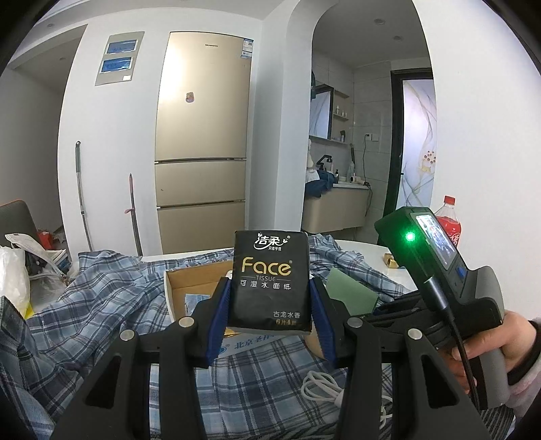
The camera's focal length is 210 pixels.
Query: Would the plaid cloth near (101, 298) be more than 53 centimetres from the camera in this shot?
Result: no
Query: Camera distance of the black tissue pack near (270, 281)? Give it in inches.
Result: 4.5
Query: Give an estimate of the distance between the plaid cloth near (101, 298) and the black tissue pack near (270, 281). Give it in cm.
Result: 33.0
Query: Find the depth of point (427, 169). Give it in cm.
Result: 144.6
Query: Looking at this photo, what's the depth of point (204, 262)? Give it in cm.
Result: 44.0
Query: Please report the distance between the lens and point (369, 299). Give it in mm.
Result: 194
